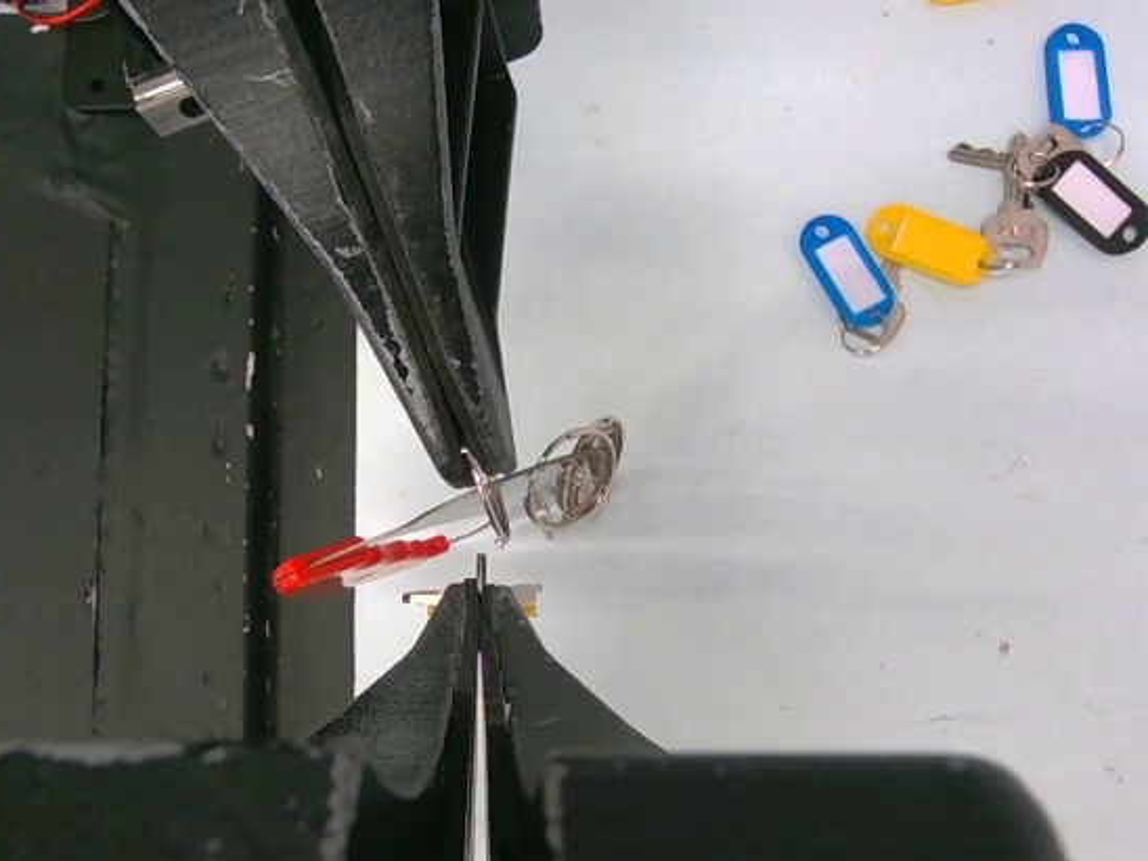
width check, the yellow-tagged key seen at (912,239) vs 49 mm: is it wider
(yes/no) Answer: No
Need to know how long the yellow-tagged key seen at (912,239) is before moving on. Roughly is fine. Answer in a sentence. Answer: Physically, the yellow-tagged key seen at (912,239) is about 46 mm in length.
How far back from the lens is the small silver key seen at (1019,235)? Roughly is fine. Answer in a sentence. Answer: From where the picture was taken, the small silver key seen at (1019,235) is about 316 mm away.
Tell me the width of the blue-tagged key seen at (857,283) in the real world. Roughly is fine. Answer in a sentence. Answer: For the blue-tagged key seen at (857,283), the width is 23 mm.
